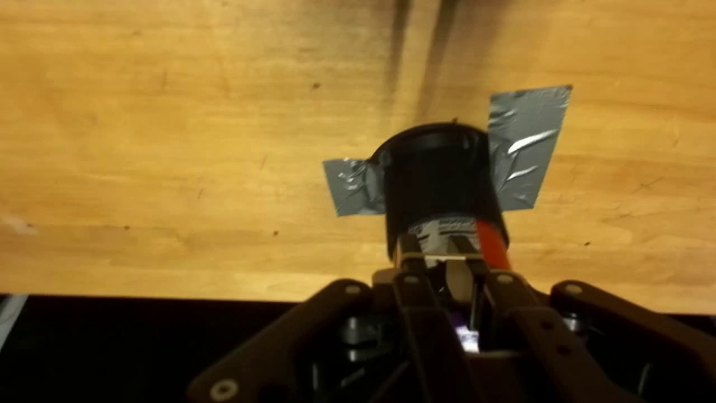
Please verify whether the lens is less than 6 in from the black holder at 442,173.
No
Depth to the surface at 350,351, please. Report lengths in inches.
4.7 in
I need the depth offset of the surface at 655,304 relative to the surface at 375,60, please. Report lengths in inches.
10.2 in
